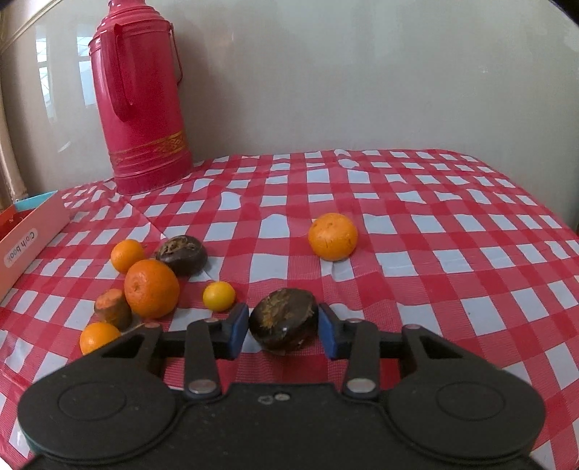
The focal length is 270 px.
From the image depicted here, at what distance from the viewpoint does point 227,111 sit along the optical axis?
457 mm

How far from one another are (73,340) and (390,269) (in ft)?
0.864

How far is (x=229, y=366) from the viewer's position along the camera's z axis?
0.473ft

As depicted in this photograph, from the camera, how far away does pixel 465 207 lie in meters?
0.269

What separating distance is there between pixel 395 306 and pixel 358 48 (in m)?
0.455

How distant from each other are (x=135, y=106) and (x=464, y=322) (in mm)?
458

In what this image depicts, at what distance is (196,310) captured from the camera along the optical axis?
18.3 centimetres

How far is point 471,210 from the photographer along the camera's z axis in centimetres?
26.6

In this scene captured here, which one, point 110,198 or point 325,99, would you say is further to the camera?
point 325,99

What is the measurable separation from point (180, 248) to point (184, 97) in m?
0.385

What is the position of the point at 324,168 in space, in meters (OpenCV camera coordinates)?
(0.060, -0.112, 0.380)

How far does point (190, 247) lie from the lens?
8.30 inches

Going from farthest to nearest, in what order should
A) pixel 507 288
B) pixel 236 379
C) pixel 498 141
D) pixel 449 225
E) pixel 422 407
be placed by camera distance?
1. pixel 498 141
2. pixel 449 225
3. pixel 507 288
4. pixel 236 379
5. pixel 422 407

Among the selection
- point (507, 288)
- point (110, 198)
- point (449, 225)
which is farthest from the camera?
point (110, 198)

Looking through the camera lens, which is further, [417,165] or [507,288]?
[417,165]

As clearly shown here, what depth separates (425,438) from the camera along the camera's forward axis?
3.6 cm

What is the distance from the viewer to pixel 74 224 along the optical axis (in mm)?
327

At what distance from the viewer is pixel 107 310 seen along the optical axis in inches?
6.09

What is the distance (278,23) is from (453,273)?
47.4 centimetres

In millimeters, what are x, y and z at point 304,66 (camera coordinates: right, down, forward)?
(40, -320, 406)

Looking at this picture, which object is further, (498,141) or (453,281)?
(498,141)

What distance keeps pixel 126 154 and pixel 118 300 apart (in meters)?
0.293

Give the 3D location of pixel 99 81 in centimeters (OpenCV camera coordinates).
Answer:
(-28.4, -25.4, 28.6)
